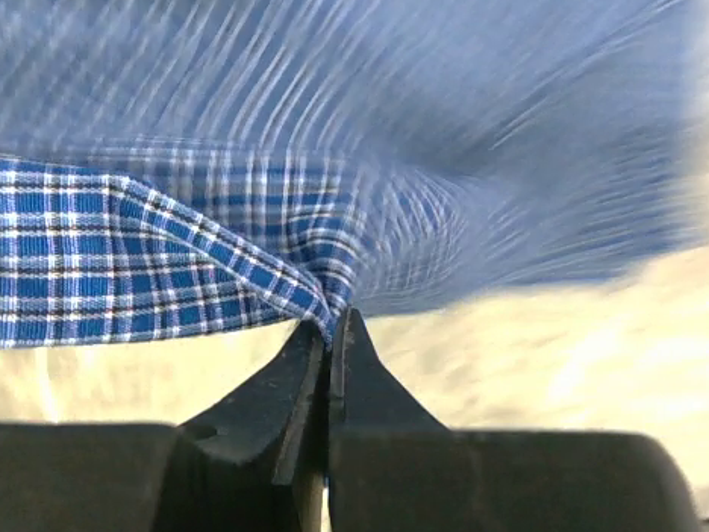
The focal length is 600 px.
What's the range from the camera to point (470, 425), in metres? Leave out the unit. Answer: 0.300
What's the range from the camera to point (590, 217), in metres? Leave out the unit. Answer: 0.271
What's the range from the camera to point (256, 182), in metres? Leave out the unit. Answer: 0.229
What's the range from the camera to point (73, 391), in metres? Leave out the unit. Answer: 0.259
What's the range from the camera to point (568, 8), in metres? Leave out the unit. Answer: 0.236
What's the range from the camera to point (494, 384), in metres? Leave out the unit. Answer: 0.294
